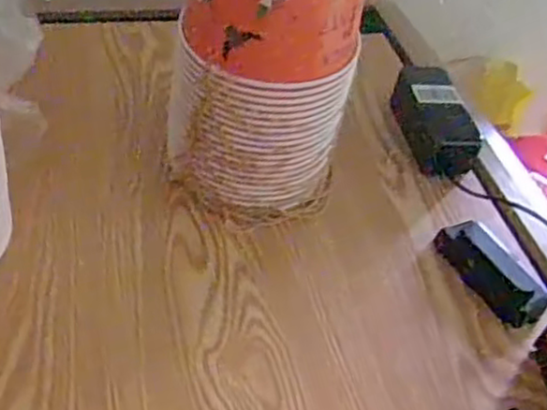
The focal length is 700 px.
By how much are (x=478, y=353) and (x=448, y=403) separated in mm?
59

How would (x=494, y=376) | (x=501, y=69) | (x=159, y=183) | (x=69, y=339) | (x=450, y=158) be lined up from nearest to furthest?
1. (x=69, y=339)
2. (x=494, y=376)
3. (x=159, y=183)
4. (x=450, y=158)
5. (x=501, y=69)

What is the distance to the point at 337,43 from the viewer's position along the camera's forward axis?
0.578m

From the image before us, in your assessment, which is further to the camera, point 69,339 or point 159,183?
point 159,183

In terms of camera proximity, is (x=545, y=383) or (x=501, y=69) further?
(x=501, y=69)

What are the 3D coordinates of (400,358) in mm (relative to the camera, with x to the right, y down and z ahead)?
(103, 126, 595)

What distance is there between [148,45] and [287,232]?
331 millimetres

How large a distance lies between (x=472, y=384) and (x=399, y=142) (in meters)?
0.286

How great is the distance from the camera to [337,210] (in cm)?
69.6

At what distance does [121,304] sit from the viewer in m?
0.579

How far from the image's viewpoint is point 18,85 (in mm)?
724

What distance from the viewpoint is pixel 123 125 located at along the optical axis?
2.397ft

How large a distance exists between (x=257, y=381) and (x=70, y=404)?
0.145 meters

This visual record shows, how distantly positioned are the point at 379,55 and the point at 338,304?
415 mm

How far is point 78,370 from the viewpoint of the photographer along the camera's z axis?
533 mm

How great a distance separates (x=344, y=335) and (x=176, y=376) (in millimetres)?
147

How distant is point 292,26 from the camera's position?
1.782ft

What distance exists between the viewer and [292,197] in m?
0.681

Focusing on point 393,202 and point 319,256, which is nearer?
point 319,256

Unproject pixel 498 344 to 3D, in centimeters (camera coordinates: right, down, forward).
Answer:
(18.9, 11.8, 62.3)

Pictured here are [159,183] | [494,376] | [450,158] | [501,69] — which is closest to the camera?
[494,376]

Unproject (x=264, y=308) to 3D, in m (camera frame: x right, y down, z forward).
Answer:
(-0.008, 0.089, 0.608)

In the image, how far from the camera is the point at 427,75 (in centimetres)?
81.9
